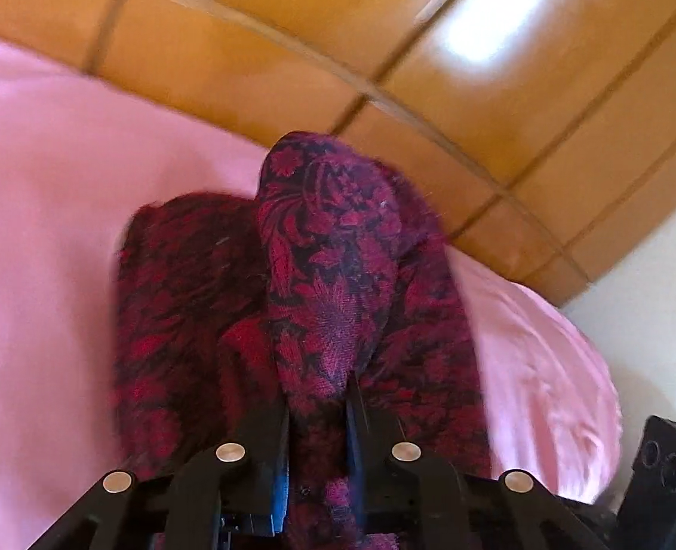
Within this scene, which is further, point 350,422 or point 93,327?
point 93,327

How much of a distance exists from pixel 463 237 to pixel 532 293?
36.3 centimetres

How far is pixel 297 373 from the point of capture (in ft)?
0.353

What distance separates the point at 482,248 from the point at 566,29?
513mm

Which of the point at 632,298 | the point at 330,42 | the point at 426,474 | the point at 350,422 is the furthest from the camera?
the point at 632,298

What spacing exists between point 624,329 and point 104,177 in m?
1.467

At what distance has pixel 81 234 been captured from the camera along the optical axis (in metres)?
0.225

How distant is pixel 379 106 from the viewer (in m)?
0.495

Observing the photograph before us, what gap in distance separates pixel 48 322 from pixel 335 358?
18.7cm

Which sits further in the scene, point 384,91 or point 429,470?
point 384,91

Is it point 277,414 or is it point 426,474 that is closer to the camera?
point 426,474

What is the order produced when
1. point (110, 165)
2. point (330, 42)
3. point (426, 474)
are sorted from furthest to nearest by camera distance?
point (330, 42) > point (110, 165) > point (426, 474)

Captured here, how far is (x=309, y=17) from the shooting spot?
0.380m

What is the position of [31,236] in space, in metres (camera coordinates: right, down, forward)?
(-0.216, -0.031, 0.194)

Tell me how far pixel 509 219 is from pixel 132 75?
0.742 metres

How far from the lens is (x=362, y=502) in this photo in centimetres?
6.5

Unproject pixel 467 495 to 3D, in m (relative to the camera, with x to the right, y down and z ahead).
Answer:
(0.028, 0.046, 0.065)

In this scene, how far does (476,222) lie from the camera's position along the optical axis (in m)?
0.720

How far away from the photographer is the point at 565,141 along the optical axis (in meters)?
0.577

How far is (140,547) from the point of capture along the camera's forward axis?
0.167ft

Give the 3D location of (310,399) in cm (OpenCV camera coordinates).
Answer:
(-0.8, 3.6, 10.3)

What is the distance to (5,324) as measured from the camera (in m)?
0.151

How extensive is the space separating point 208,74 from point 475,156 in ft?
1.459
